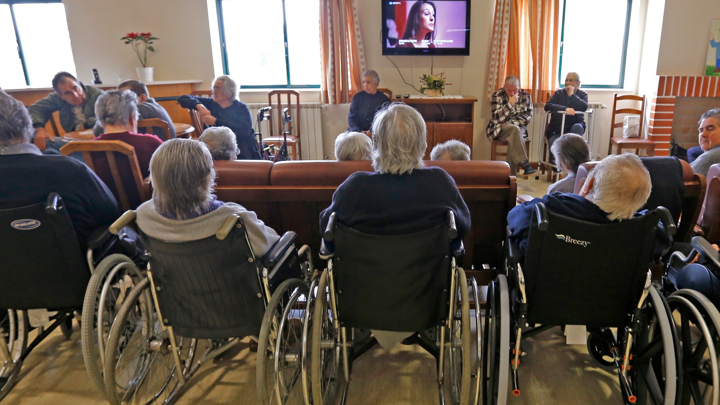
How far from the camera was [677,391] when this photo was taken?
1418mm

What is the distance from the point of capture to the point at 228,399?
1.91 m

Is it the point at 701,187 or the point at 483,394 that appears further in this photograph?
the point at 701,187

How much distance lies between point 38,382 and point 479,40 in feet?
17.1

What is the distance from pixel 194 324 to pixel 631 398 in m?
1.48

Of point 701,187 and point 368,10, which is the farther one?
point 368,10

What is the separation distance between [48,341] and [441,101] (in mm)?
4247

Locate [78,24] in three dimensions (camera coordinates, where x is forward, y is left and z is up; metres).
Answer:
(6.12, 3.15, 2.00)

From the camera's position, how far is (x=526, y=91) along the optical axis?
5555 millimetres

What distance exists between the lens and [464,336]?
4.95 ft

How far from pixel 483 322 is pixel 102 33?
594 centimetres

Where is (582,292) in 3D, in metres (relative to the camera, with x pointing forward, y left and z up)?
(1.51, -0.71, -0.29)

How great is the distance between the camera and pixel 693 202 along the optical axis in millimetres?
2169

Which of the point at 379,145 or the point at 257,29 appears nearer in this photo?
the point at 379,145

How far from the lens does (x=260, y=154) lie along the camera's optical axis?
4633 mm

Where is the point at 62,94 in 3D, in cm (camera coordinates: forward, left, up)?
(421, 230, 84)

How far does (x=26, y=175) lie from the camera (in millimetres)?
1921

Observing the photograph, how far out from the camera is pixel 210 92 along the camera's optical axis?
6028 millimetres

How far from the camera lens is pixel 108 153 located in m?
2.48

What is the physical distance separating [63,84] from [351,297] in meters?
3.58

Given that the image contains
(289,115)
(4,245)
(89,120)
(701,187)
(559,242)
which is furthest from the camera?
(289,115)

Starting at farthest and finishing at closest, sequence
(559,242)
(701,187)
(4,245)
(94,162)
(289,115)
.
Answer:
1. (289,115)
2. (94,162)
3. (701,187)
4. (4,245)
5. (559,242)

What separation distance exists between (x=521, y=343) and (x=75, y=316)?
199 centimetres
